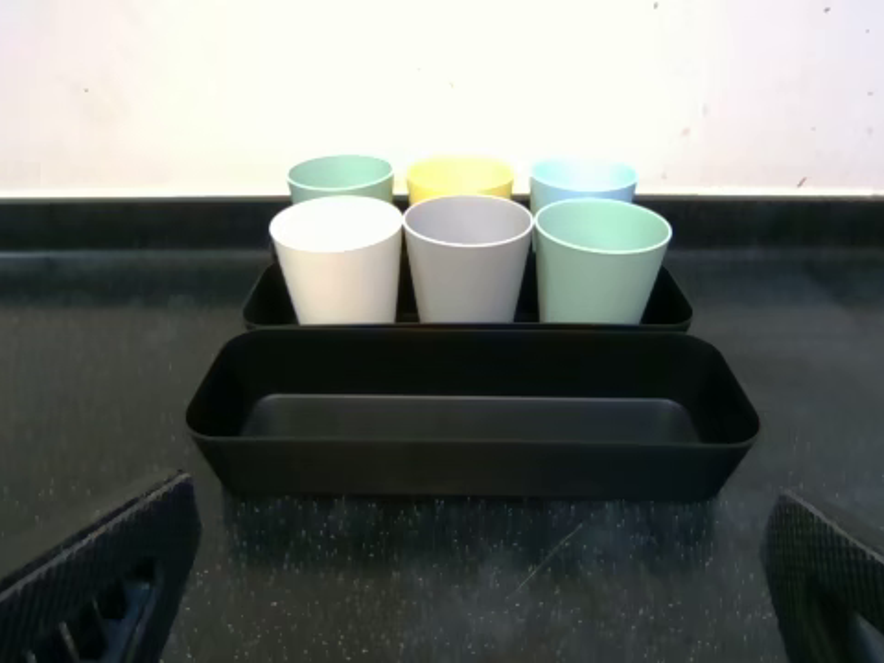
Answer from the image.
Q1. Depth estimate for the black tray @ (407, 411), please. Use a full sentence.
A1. The distance from the camera to the black tray @ (407, 411) is 34.0 centimetres.

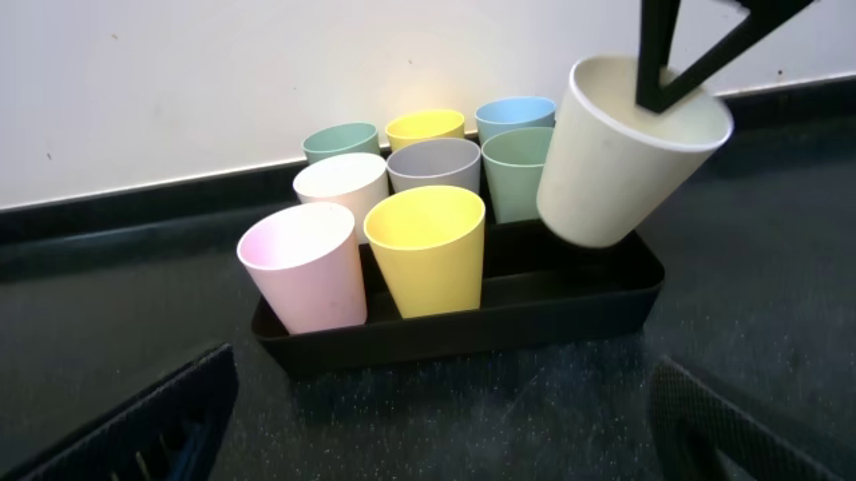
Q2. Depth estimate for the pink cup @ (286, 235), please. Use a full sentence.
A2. The distance from the camera to the pink cup @ (286, 235) is 31.6 centimetres.

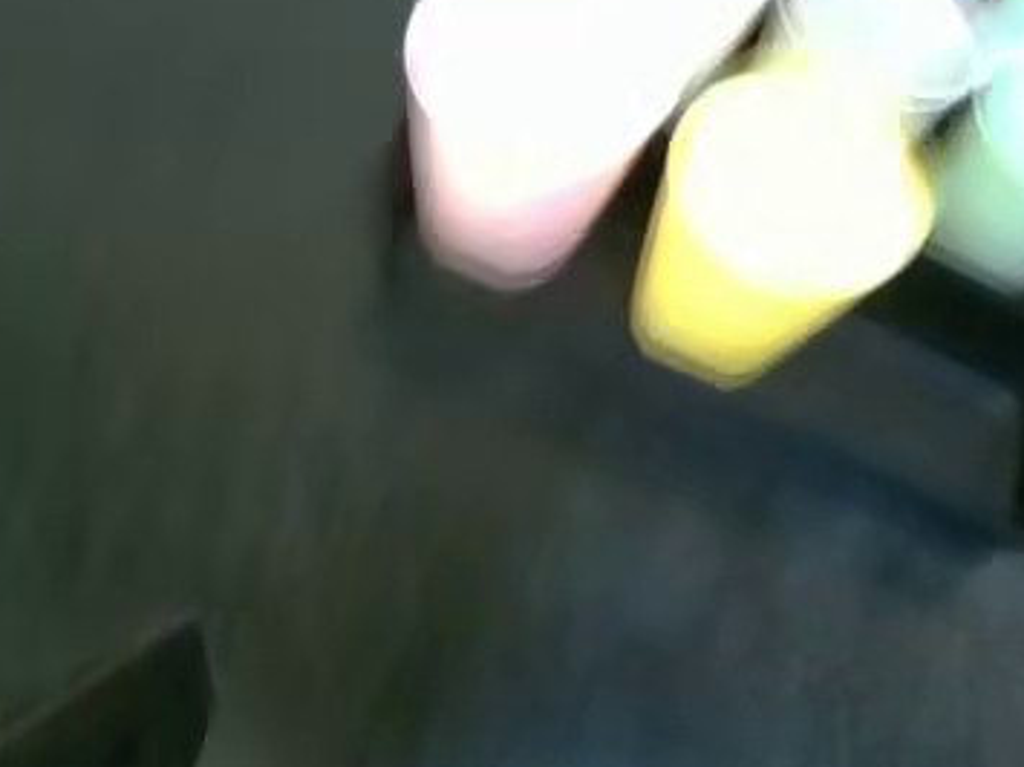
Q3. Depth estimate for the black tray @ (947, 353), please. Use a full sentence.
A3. The distance from the camera to the black tray @ (947, 353) is 37.1 centimetres.

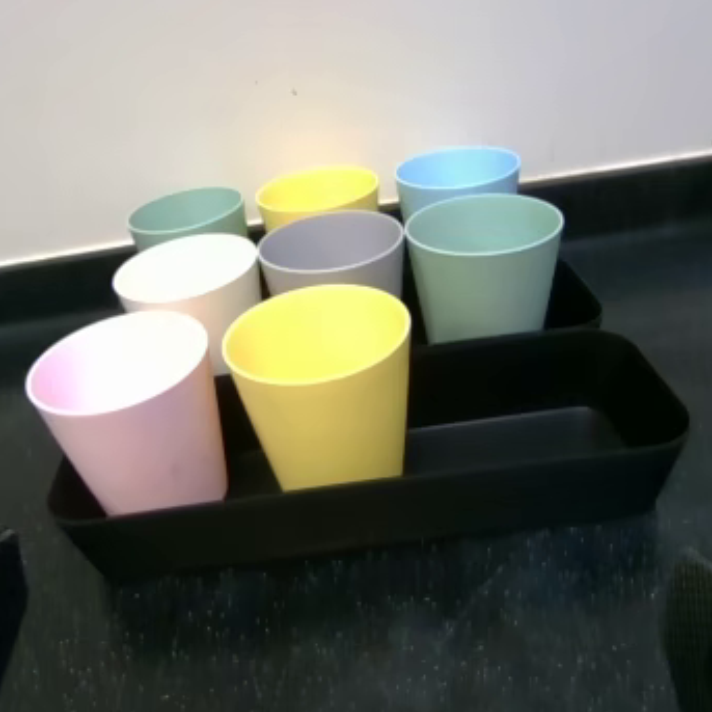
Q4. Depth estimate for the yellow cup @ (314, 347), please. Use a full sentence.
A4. The distance from the camera to the yellow cup @ (314, 347) is 31.6 centimetres.

